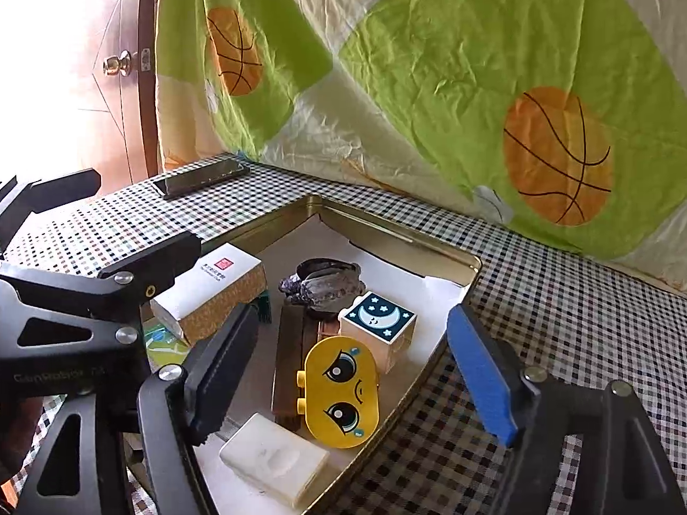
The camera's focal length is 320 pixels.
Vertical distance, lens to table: 198 millimetres
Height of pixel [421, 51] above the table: 212 millimetres
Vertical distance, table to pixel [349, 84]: 156 millimetres
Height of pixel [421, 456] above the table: 0 millimetres
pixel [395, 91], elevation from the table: 157 millimetres
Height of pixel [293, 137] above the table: 64 millimetres
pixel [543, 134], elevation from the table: 148 millimetres
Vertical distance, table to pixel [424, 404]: 0 millimetres
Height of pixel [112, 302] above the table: 127 millimetres
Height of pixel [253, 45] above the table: 212 millimetres
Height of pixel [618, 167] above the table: 142 millimetres
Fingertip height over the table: 103 millimetres
